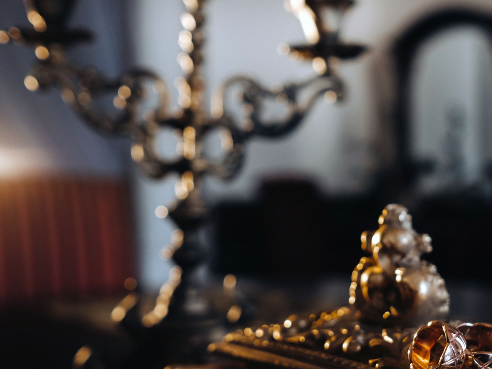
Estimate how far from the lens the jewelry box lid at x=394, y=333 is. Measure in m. 0.385 meters
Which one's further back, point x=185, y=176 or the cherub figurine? Point x=185, y=176
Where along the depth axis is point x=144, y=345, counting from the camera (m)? 0.500 meters
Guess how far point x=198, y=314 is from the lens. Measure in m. 0.504 meters
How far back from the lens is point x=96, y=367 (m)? 0.496 meters
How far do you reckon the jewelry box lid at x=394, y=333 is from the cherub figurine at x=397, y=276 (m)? 0.026 meters
